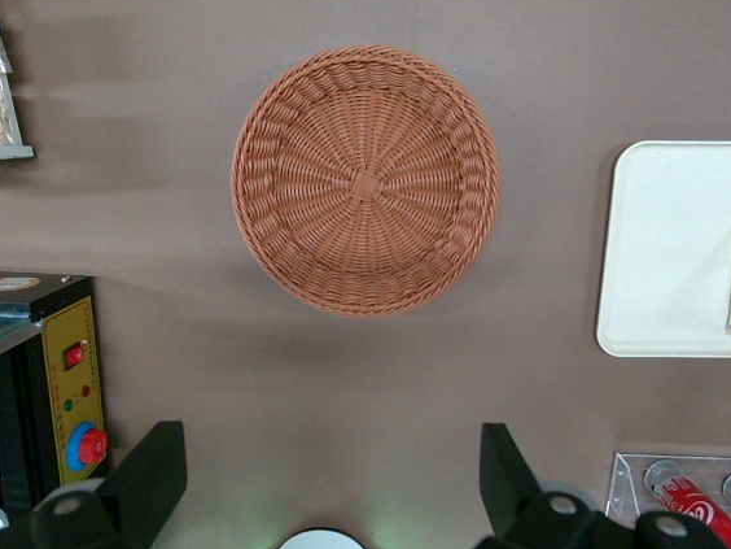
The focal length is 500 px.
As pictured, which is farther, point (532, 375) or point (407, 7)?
point (532, 375)

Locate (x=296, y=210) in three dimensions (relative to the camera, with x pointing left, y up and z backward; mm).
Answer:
(82, 76, -600)

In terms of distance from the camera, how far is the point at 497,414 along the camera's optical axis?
667 mm

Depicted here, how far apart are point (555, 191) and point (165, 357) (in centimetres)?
53.8

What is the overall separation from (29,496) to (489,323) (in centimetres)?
56.9

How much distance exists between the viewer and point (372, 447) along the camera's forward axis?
0.688 m

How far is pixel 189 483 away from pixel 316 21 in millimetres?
630

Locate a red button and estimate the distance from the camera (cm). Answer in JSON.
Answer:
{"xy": [87, 444], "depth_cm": 62.1}

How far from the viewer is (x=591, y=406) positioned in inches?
25.91

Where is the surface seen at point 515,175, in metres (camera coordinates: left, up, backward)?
(-0.177, 0.116, -0.588)

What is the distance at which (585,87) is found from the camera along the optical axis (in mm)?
561

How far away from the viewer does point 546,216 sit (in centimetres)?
59.9

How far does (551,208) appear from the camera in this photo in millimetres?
596

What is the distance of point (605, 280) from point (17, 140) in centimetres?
71.8

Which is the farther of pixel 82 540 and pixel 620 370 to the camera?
pixel 620 370

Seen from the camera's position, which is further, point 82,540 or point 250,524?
point 250,524

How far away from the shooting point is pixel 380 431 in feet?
2.236

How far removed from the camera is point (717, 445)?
26.13 inches
